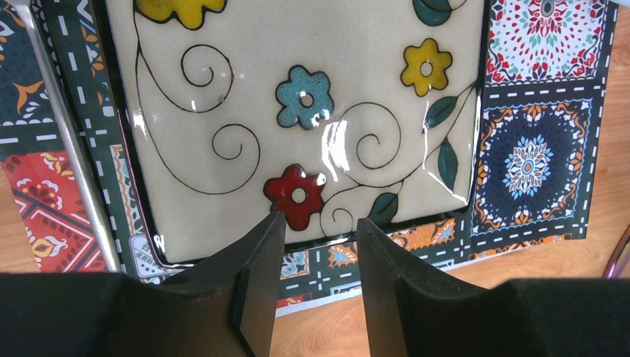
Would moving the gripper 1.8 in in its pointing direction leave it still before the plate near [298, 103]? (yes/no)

Yes

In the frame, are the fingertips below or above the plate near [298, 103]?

Below

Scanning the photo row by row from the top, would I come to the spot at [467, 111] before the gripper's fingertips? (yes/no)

Yes

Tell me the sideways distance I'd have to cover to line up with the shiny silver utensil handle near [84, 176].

Left by 4.9 in

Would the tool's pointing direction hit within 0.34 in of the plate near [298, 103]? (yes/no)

No

